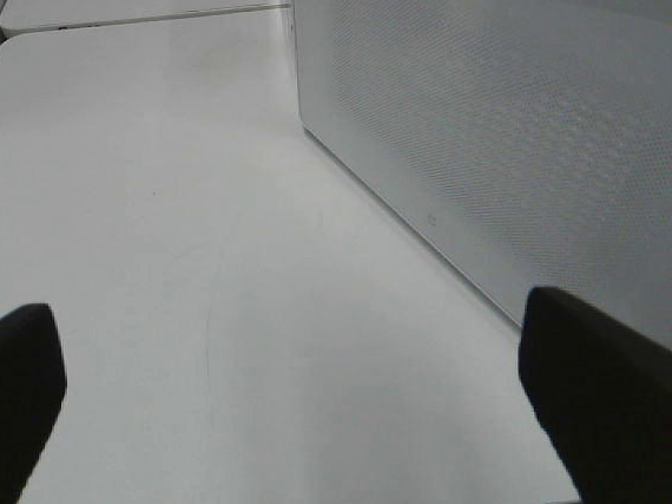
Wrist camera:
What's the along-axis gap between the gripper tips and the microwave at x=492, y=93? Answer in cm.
roughly 22.0 centimeters
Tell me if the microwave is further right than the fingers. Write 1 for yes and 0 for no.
1
